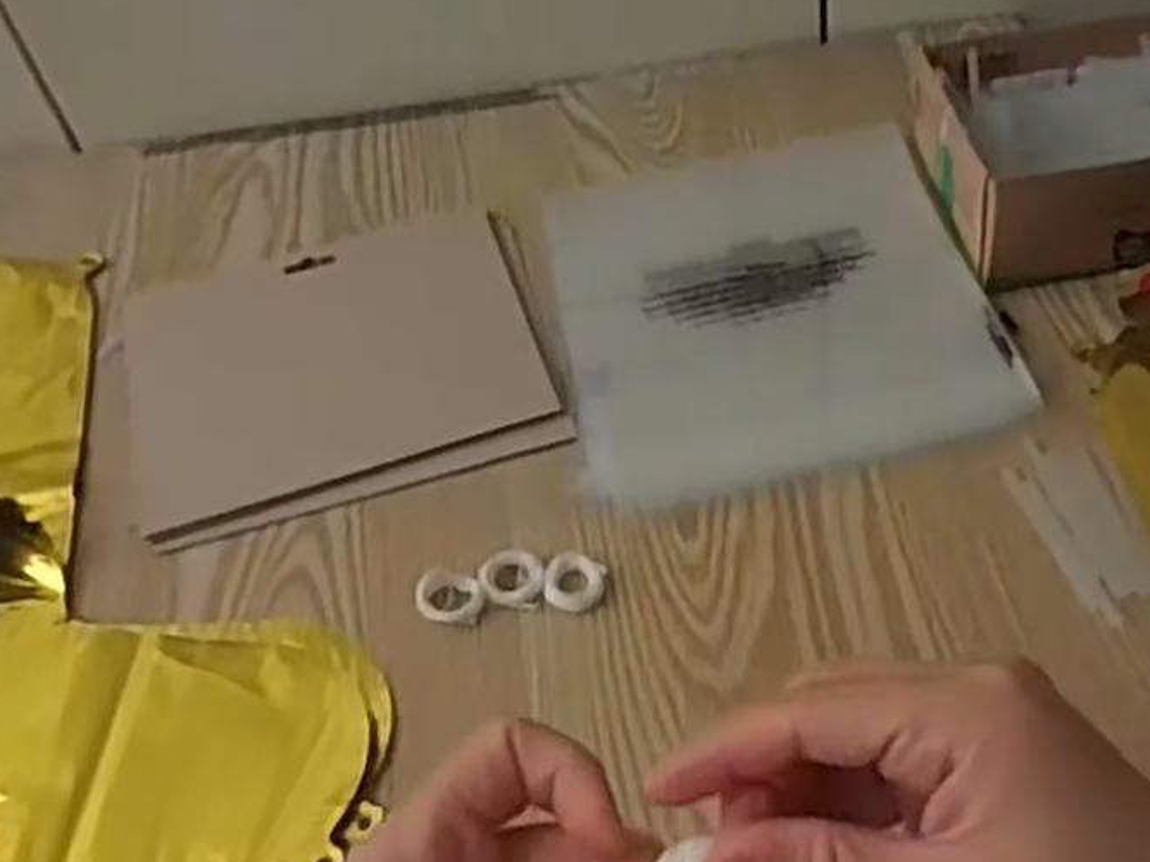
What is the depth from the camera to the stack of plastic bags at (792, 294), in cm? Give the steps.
Edges: (575, 425), (1005, 325)
True size across the view ≈ 22.5 cm
Apparent size = √((1005 - 575)² + (425 - 325)²) = 441 px
Focal length ≈ 1290 px
Depth = focal length · true size / apparent size = 1290 · 22.5 / 441 = 65.8 cm
